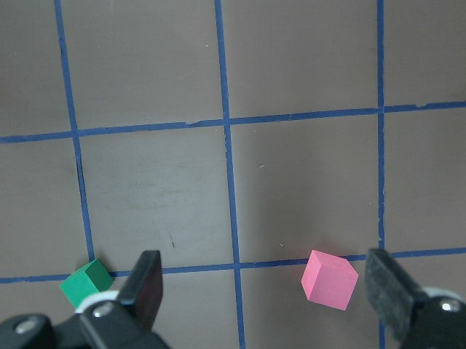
Shift the hand to face the pink cube at [329, 279]: how much over and up or down?
[a] 113 mm to the left, 182 mm down
[b] 113 mm to the right, 182 mm down
[c] 113 mm to the left, 182 mm up
[d] 113 mm to the right, 182 mm up
[b]
The green cube at [91, 279]: lateral and vertical shift needed to align the TCP?
[a] 244 mm to the left, 194 mm down
[b] 244 mm to the right, 194 mm up
[c] 244 mm to the left, 194 mm up
[d] 244 mm to the right, 194 mm down
[a]
Depth to the pink cube at [329, 279], please.
[a] 890 mm
[b] 495 mm
[c] 1598 mm
[b]
